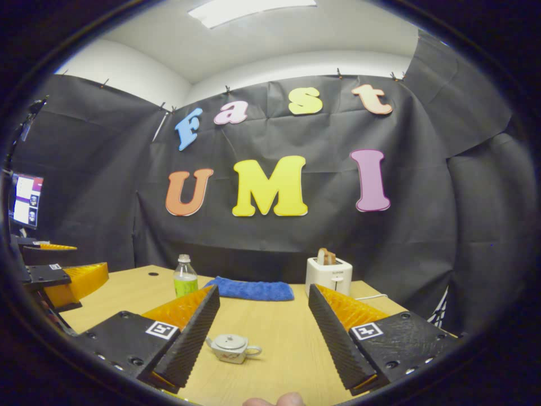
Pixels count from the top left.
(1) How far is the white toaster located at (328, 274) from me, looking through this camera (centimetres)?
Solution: Its depth is about 47.0 centimetres.
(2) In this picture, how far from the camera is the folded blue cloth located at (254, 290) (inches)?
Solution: About 23.6 inches.
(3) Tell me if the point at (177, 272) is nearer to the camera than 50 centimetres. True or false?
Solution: True
